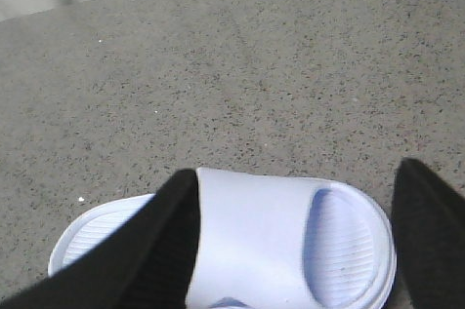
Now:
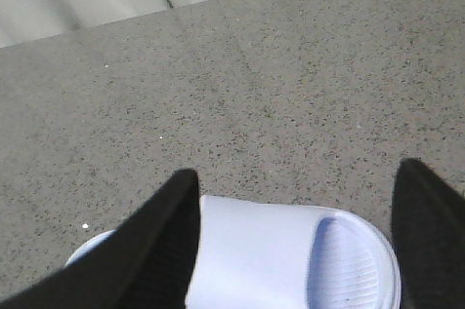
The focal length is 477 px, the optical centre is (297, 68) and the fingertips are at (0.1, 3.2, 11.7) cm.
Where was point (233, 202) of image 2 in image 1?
[230, 174]
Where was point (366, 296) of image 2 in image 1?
[362, 265]
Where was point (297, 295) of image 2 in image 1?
[293, 265]
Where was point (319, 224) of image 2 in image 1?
[315, 196]
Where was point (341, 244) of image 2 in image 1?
[336, 214]
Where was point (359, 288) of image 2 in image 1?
[355, 257]
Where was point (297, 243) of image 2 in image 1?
[293, 215]
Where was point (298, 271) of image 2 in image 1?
[294, 242]
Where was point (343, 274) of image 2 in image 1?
[339, 244]
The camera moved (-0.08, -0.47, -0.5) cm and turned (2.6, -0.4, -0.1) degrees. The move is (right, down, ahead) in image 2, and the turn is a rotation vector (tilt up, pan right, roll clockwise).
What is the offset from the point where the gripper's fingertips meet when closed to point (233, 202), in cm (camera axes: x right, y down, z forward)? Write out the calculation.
In image 1: (230, 174)
Lens distortion: small
Corrected for the turn = (230, 174) rotated by (-2.6, 0.4, 0.1) degrees = (232, 197)
Parallax in y = 197 - 202 = -5 px, too small to triangulate
Depth: about 32.2 cm
Right of the camera = (x - centre x) * depth / focal length = (233 - 297) * 32.2 / 477 = -4.3 cm
Down from the camera = (y - centre y) * depth / focal length = (202 - 68) * 32.2 / 477 = 9.0 cm
From the fingertips = (right, down, depth) - fingertips = (-4.3, 9.0, 32.2) - (0.1, 3.2, 11.7) = (-4.4, 5.8, 20.5) cm
Between the fingers? no
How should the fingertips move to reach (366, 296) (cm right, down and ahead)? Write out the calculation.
In image 1: (362, 265)
Lens distortion: small
Corrected for the turn = (362, 265) rotated by (-2.6, 0.4, 0.1) degrees = (366, 291)
Parallax in y = 291 - 296 = -5 px, too small to triangulate
Depth: about 27.2 cm
Right of the camera = (x - centre x) * depth / focal length = (366 - 297) * 27.2 / 477 = 3.9 cm
Down from the camera = (y - centre y) * depth / focal length = (296 - 68) * 27.2 / 477 = 13.0 cm
From the fingertips = (right, down, depth) - fingertips = (3.9, 13.0, 27.2) - (0.1, 3.2, 11.7) = (3.8, 9.8, 15.5) cm
Between the fingers? no
